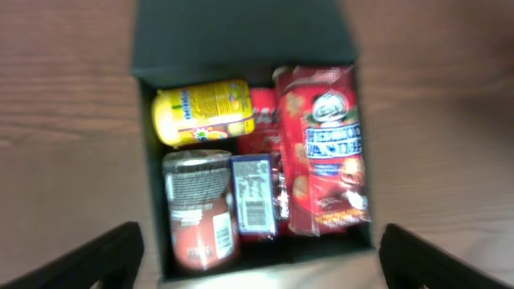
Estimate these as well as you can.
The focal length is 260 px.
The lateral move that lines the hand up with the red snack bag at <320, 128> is 5.3 cm right.
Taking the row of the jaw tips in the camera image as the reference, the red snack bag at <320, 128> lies above it.
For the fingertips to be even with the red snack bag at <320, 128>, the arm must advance 13.7 cm.
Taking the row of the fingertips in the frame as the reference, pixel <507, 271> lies below it.
